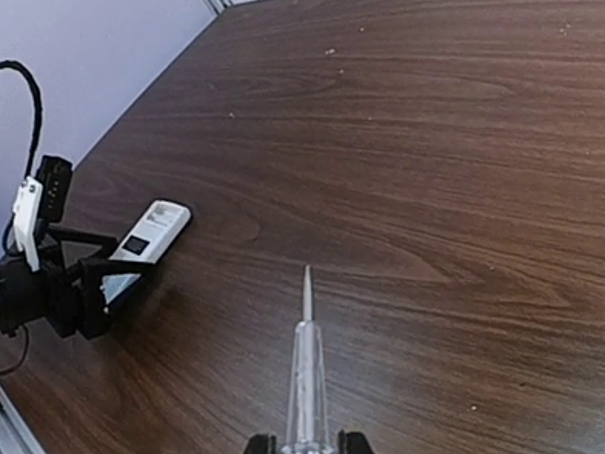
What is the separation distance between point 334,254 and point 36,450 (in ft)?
1.048

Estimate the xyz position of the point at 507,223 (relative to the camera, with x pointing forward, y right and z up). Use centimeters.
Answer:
(33.6, 13.8, 0.0)

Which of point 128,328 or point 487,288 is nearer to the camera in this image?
point 487,288

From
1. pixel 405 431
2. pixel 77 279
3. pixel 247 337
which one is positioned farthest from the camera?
pixel 77 279

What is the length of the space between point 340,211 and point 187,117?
0.329 meters

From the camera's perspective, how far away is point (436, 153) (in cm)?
41.0

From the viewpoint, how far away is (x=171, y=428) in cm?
35.6

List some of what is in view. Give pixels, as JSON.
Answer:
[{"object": "thin silvery clear-handled screwdriver", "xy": [304, 367]}]

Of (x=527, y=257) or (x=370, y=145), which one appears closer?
(x=527, y=257)

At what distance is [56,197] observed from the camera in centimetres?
39.7

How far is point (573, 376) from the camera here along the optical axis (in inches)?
9.93

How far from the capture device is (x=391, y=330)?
32.9cm

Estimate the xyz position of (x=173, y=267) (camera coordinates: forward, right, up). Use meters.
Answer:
(0.476, -0.120, -0.038)

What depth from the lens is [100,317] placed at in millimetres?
416

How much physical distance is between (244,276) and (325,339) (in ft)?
0.343

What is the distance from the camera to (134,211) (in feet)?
1.881

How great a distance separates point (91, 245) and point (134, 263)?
69 millimetres

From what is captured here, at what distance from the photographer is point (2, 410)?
1.500 feet
